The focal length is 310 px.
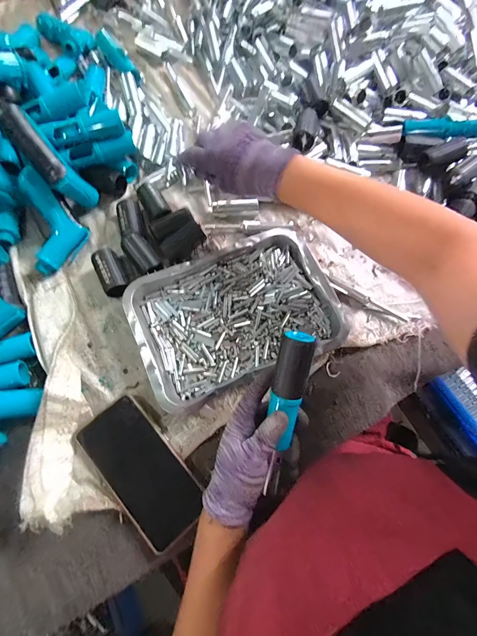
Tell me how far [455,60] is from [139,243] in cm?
62.8

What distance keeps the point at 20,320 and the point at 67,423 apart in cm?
15.6

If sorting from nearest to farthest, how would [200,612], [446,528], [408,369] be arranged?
[446,528] < [200,612] < [408,369]

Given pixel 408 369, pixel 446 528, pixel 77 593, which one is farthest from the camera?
pixel 408 369

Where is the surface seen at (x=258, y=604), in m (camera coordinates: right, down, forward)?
(0.015, 0.212, 0.229)

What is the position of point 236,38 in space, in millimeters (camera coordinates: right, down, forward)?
(-4, -538, 594)

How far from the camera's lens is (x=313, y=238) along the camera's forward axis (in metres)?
0.47

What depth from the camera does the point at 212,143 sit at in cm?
35.6

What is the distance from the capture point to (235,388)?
1.257 ft

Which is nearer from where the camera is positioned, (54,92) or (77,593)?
(77,593)

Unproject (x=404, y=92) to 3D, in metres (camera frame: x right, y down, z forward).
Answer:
(0.277, -0.375, 0.514)

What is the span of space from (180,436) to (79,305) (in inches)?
8.73

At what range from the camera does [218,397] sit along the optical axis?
14.82 inches

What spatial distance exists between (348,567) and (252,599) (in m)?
0.09

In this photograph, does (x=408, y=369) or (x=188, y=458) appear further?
(x=408, y=369)

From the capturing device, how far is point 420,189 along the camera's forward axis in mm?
497

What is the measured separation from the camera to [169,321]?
15.86 inches

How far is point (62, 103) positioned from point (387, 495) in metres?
0.64

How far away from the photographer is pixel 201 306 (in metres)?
0.41

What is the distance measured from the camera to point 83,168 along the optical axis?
449 mm

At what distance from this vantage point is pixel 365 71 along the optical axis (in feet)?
1.68

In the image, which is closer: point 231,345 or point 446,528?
point 446,528

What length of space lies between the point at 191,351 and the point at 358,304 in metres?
0.24
